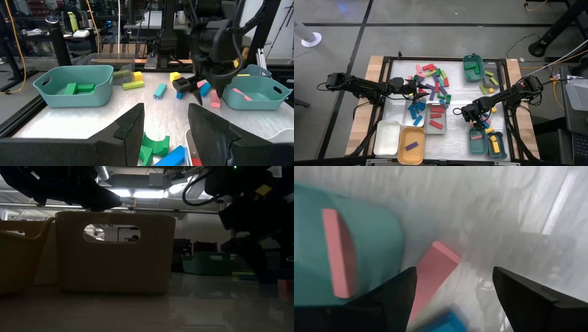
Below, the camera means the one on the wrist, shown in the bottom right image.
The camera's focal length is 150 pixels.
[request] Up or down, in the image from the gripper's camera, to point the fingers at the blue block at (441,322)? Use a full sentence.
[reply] To aim directly at the blue block at (441,322), the end effector must shift, in its own camera frame, down.
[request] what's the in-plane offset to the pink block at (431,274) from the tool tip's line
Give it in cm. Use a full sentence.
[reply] In the plane perpendicular to the gripper's axis, the tool must move to align with the pink block at (431,274) by 1.8 cm left and 0.4 cm down.
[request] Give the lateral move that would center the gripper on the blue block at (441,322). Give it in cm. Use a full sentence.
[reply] Lining my fingers up with the blue block at (441,322) takes a sideways move of 1.1 cm left.
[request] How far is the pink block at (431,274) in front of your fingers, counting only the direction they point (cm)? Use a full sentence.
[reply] Along the tool axis, the pink block at (431,274) sits beyond the tool tip by 0.6 cm.
